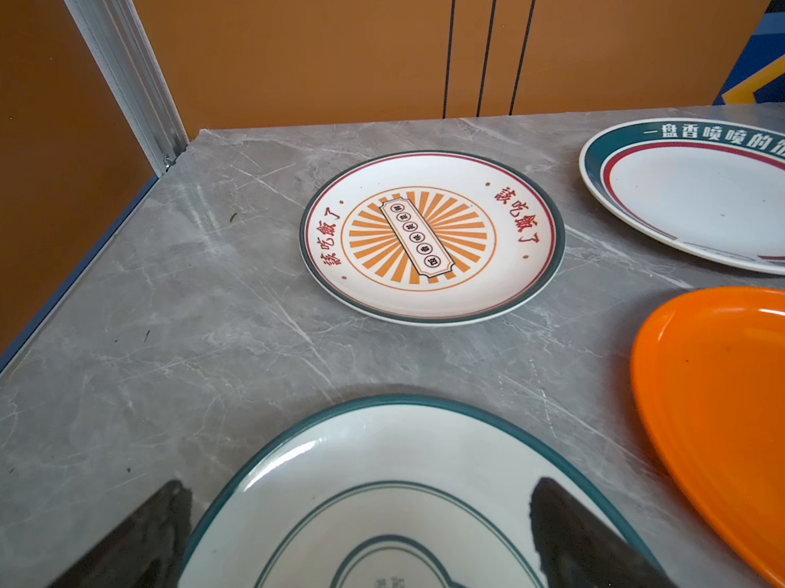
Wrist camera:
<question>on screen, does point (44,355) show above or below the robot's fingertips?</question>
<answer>Point (44,355) appears above the robot's fingertips in the camera image.</answer>
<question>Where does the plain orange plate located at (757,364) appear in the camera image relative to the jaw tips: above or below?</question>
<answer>In the camera image, the plain orange plate located at (757,364) is above the jaw tips.</answer>
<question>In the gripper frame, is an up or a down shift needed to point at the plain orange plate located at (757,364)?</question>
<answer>For pointing at the plain orange plate located at (757,364), the required vertical shift in the end effector's frame is down.</answer>
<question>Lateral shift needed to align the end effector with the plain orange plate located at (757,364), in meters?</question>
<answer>0.204 meters right to line up with the plain orange plate located at (757,364).</answer>
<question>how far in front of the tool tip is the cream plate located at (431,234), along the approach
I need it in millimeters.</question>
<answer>Estimated 192 millimeters.</answer>
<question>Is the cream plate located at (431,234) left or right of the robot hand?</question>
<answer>Easy: right.</answer>
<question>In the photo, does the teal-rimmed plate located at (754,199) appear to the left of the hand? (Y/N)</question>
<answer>N</answer>
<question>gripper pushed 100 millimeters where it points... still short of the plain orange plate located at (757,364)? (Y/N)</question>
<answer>N</answer>
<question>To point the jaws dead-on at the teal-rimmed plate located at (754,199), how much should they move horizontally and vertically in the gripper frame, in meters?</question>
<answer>The alignment correction needed for the teal-rimmed plate located at (754,199) in the end effector's frame is 0.290 meters right and 0.032 meters up.</answer>
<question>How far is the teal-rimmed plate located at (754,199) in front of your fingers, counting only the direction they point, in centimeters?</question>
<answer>That'd be 19.5 centimeters.</answer>
